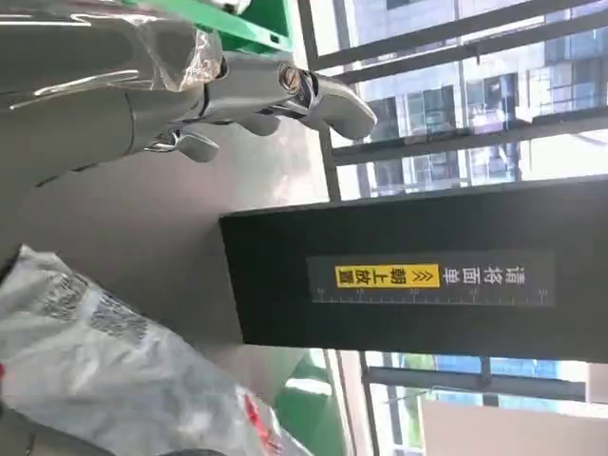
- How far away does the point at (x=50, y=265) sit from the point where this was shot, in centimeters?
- 23.8 cm
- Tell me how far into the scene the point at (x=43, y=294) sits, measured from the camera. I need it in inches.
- 9.0 in
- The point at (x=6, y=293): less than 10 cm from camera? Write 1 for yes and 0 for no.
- 0
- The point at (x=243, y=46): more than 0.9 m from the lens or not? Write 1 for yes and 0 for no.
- 0
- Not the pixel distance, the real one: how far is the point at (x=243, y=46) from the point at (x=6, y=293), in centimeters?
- 30.1 cm
